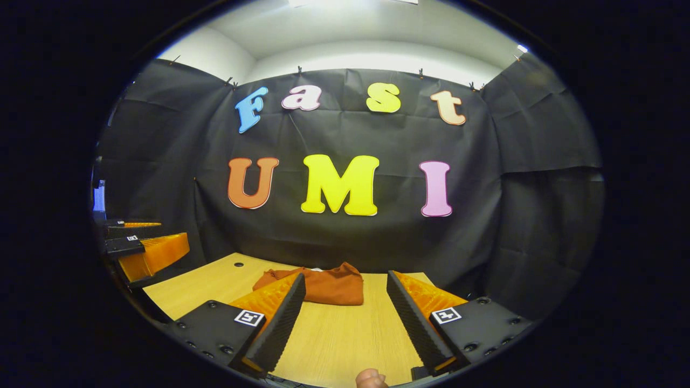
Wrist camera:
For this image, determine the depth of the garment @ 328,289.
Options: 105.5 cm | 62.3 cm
62.3 cm
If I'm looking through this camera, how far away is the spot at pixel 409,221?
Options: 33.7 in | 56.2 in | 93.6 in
33.7 in
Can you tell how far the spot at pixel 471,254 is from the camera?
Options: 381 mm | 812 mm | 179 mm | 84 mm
812 mm
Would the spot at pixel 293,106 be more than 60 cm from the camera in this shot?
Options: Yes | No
Yes
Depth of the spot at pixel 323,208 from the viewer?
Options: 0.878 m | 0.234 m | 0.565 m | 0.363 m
0.878 m
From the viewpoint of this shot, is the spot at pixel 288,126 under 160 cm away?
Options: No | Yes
Yes
